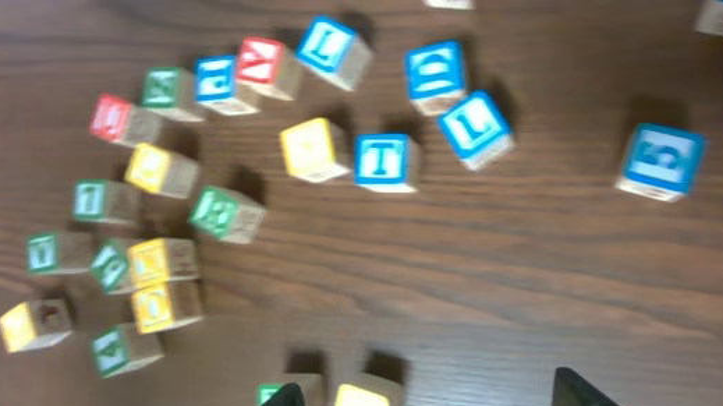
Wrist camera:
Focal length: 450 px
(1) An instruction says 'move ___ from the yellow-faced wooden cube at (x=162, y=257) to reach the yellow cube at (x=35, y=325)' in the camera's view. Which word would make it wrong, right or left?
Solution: Right
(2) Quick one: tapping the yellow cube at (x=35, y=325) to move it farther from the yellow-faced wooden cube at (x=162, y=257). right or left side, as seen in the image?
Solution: Right
